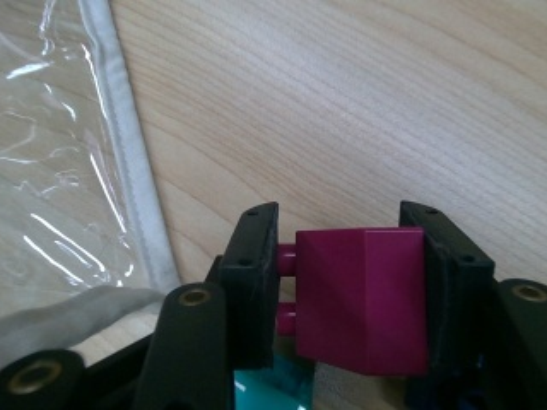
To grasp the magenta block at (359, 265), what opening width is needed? 29mm
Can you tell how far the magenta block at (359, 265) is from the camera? 81mm
